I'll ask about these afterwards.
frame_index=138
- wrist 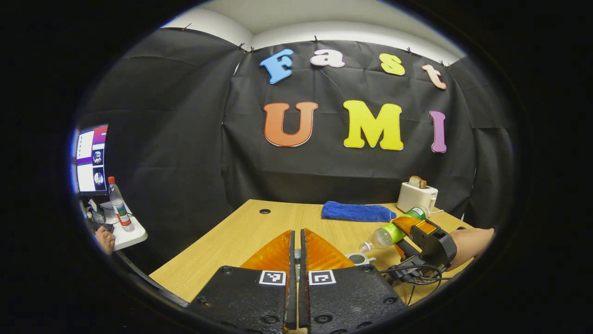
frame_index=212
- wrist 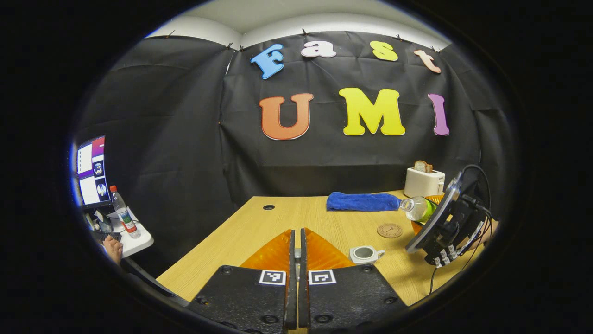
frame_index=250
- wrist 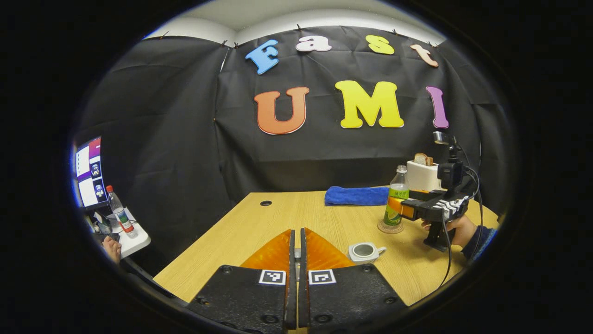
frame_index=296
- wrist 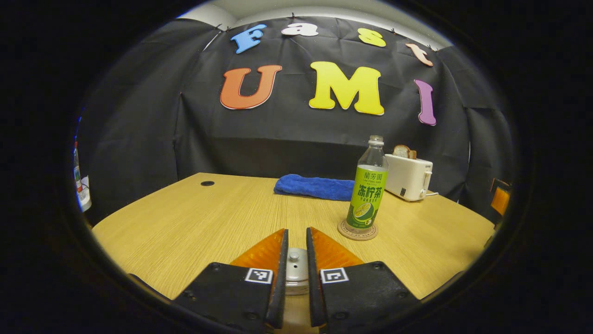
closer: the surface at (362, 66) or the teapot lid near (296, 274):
the teapot lid near (296, 274)
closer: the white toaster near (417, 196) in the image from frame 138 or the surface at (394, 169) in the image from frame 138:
the white toaster near (417, 196) in the image from frame 138
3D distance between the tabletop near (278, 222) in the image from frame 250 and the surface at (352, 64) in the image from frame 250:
94 cm
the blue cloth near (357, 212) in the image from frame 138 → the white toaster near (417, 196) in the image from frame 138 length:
30 cm
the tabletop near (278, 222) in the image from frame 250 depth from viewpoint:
46 cm
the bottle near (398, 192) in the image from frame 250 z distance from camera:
31 cm
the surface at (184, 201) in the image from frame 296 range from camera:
31 cm
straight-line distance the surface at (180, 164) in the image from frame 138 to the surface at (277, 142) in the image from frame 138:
53 cm
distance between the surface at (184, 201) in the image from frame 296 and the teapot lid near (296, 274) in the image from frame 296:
38 cm
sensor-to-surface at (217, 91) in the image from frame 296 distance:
58 cm
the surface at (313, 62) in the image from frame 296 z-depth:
52 cm
